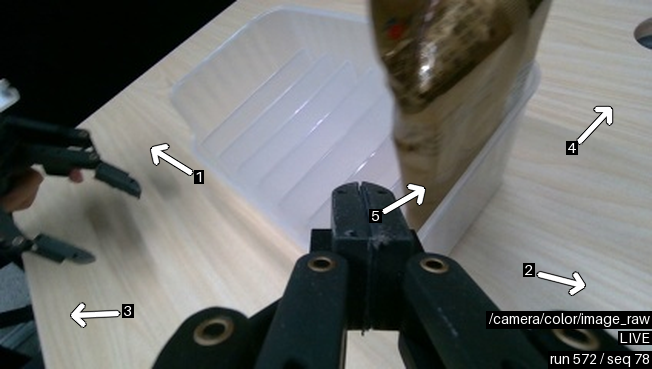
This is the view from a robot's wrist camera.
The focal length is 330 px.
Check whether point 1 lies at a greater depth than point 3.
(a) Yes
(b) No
a
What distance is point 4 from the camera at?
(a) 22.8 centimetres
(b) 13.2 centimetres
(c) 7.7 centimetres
a
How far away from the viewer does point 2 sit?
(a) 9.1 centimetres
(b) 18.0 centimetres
b
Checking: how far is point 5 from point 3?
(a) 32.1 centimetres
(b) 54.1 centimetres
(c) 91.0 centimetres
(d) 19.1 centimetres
a
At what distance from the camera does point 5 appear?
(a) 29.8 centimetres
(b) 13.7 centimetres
b
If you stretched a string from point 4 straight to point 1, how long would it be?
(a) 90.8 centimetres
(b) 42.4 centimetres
b
